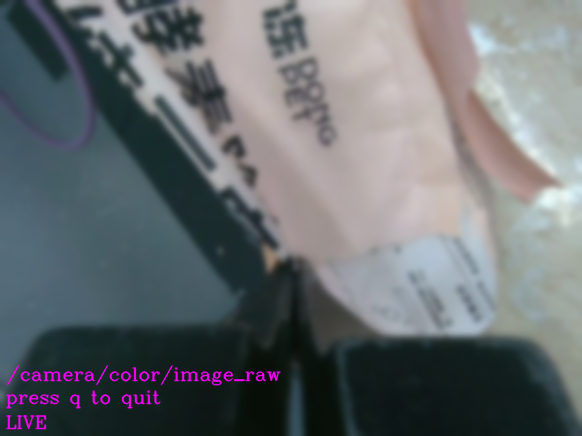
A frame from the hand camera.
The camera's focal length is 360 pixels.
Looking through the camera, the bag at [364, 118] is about 13.3 cm away.
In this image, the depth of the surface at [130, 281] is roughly 33.8 cm.
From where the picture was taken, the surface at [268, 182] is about 13.6 cm away.
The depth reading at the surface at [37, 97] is 31.3 cm.
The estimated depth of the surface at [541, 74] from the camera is 21.0 cm.
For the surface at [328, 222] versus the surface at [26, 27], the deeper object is the surface at [26, 27].
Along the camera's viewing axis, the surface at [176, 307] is 33.1 cm out.
